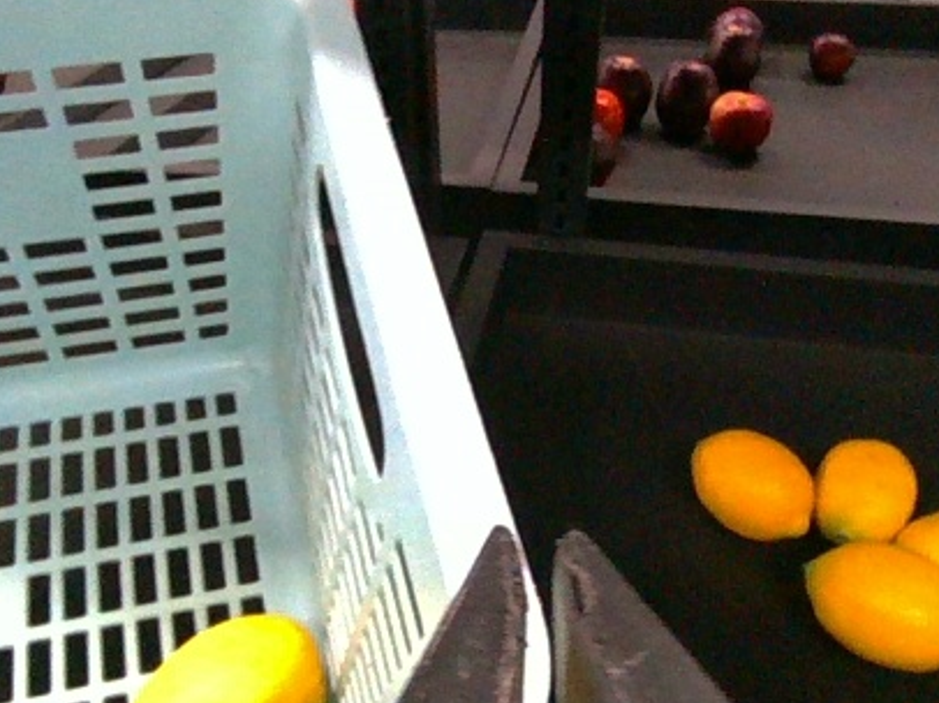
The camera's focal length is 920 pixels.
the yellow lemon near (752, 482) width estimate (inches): 3
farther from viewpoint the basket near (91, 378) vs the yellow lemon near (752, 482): yellow lemon
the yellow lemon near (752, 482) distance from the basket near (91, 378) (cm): 43
